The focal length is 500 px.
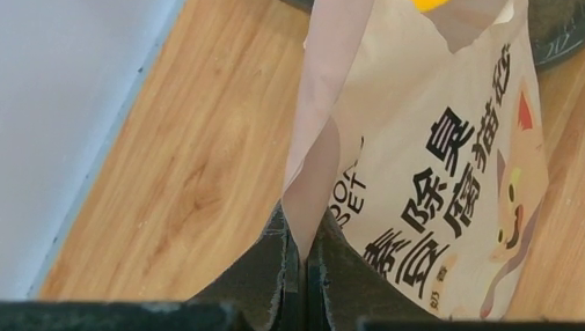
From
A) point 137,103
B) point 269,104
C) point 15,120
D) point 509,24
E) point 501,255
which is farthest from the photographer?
point 137,103

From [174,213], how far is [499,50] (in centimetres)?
38.7

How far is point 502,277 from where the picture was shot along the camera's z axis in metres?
0.260

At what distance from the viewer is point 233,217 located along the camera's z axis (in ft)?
1.566

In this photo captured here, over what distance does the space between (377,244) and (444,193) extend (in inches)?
1.58

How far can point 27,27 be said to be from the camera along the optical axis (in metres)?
0.502

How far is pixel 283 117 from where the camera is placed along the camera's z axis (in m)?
0.478

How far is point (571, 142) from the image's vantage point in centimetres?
35.3

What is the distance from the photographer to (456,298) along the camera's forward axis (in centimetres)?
22.5

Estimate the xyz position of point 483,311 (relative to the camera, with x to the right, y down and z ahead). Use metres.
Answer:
(0.097, 0.074, 0.252)

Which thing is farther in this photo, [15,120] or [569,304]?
[15,120]

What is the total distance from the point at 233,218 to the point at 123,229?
14.1 centimetres

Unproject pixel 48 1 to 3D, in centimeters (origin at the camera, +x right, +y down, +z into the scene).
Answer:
(-24.7, -16.6, 50.7)

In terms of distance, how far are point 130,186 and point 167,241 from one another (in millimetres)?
86

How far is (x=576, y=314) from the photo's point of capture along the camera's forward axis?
0.327m

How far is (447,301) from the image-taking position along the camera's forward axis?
0.219 metres

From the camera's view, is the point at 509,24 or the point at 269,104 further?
the point at 269,104

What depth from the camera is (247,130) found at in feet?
1.623

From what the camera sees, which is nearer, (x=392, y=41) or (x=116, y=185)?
(x=392, y=41)

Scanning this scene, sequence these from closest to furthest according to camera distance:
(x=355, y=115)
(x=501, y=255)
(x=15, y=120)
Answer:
1. (x=355, y=115)
2. (x=501, y=255)
3. (x=15, y=120)

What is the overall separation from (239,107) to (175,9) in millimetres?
177

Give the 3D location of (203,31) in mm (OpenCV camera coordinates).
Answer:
(-99, -150, 559)

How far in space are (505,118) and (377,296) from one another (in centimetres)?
16.3
